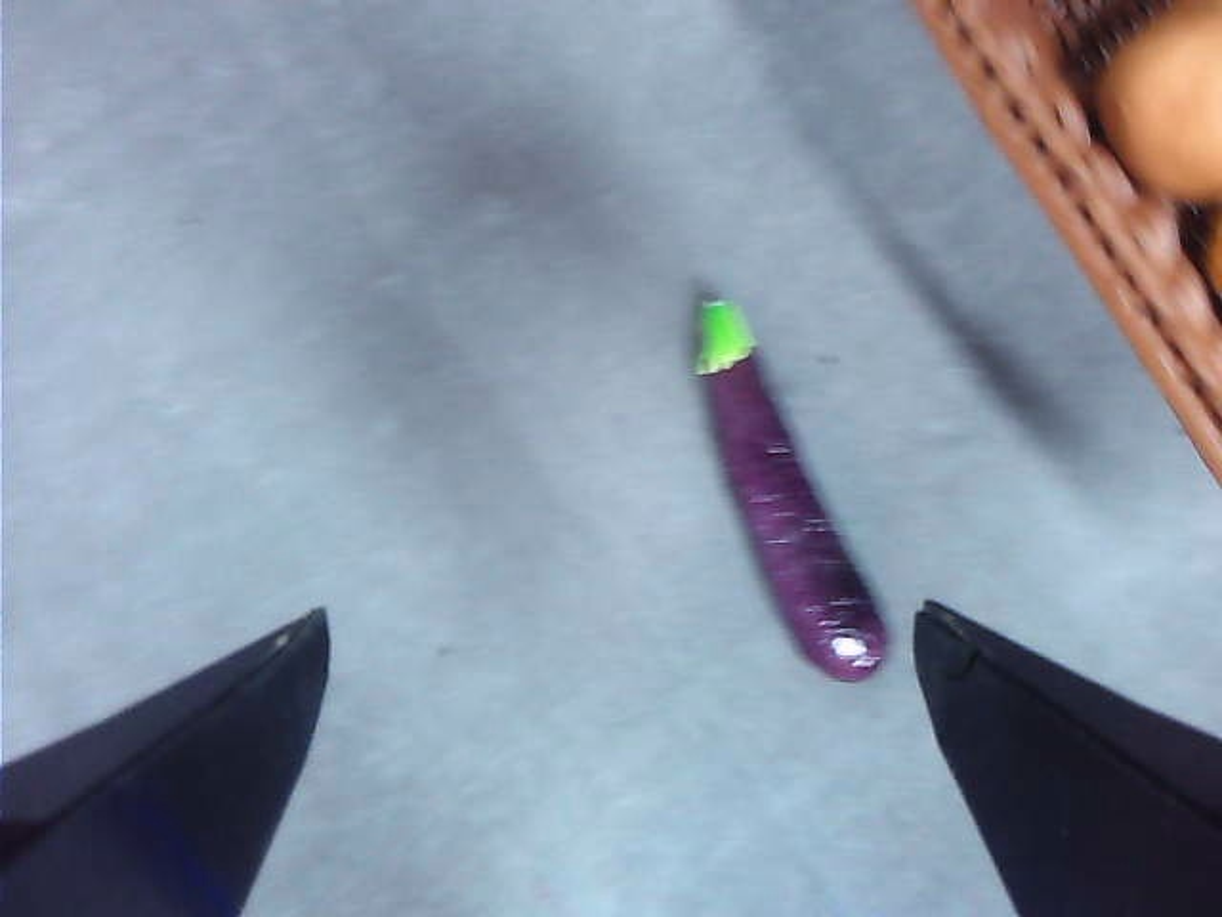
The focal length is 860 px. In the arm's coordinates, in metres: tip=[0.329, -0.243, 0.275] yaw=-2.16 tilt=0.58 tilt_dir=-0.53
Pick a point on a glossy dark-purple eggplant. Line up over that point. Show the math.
Glossy dark-purple eggplant: at (789, 509)
Where the gripper would land: (649, 646)
Error right in the picture ≈ 0.060 m
Error up in the picture ≈ 0.056 m
Picture right, in the arm's axes = (cos(yaw), sin(yaw)) = (cos(-2.16), sin(-2.16)) = (-0.556, -0.831)
Picture up, in the arm's axes = (-sin(yaw), cos(yaw)) = (0.831, -0.556)
Move = error right · picture right + error up · picture up = 0.060 · (-0.556, -0.831) + 0.056 · (0.831, -0.556) = (0.013, -0.081) m
Goal = tip + move = (0.329, -0.243) + (0.013, -0.081) = (0.342, -0.324) m
Length of the move = √(0.013² + (-0.081)²) = 0.082 m
Lined up before the move (within 0.02 m)? 0.082 ≥ 0.02, so no
